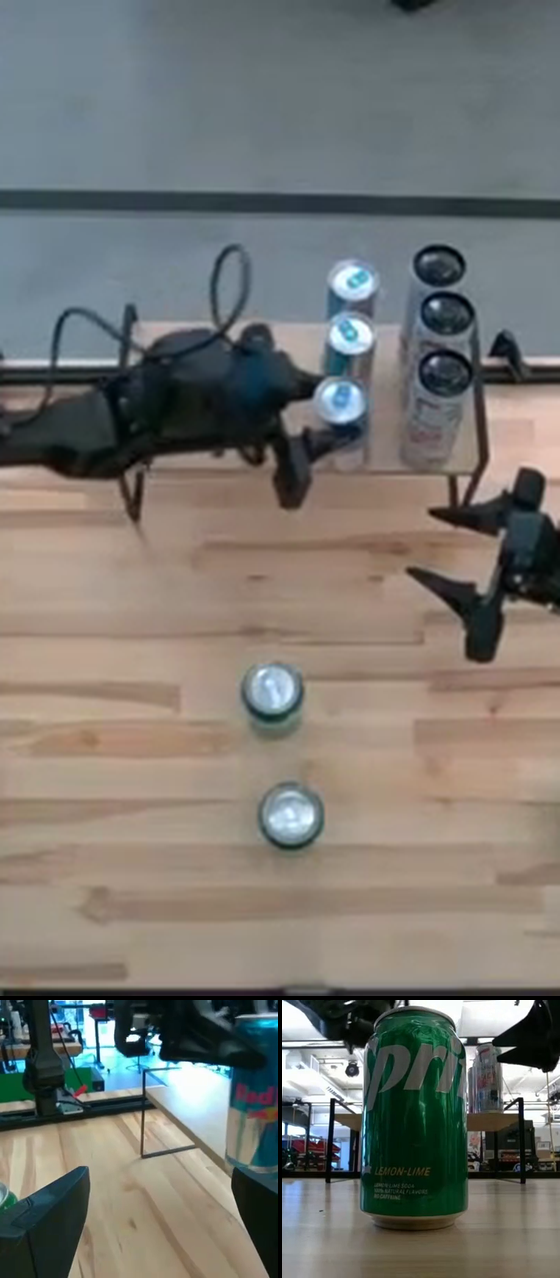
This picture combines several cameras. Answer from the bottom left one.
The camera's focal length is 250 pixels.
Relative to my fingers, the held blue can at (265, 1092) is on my right.
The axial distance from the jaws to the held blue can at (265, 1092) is 9.1 centimeters.
